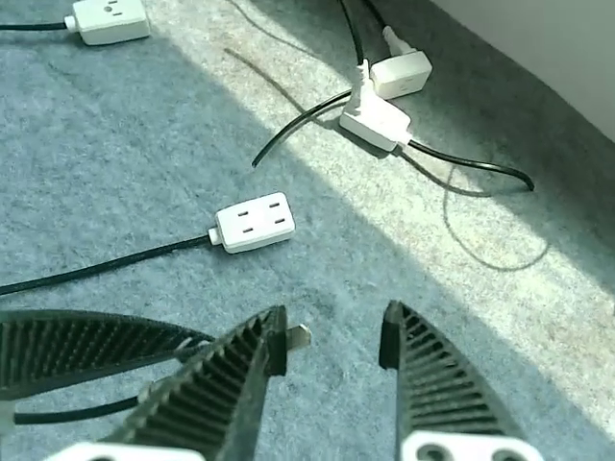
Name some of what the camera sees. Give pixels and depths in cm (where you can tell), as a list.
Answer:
- black lead (115,261): 28.2 cm
- white outlet socket (252,222): 28.9 cm
- pale sunlit band (404,240)

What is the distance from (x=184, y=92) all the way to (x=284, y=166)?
0.315 feet

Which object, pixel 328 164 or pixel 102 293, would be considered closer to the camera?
pixel 102 293

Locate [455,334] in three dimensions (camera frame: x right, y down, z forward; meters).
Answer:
(0.097, 0.074, 0.310)

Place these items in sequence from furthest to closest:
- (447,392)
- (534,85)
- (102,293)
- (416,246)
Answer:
1. (534,85)
2. (416,246)
3. (102,293)
4. (447,392)

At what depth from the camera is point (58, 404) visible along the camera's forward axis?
25.4 centimetres

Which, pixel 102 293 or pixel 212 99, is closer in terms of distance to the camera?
pixel 102 293

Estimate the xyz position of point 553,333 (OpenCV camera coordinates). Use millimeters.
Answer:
(174, 77, 324)

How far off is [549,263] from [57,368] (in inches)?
13.28

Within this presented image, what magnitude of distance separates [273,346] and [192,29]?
324mm

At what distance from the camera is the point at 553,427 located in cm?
30.2

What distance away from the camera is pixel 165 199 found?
304 millimetres

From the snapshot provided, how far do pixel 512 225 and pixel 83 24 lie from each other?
0.359 metres

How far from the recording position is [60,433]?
0.819ft

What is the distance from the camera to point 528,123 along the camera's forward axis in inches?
15.05

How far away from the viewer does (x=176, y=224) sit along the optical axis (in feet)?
0.983

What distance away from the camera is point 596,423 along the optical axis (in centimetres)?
30.9

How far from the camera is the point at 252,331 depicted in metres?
0.109
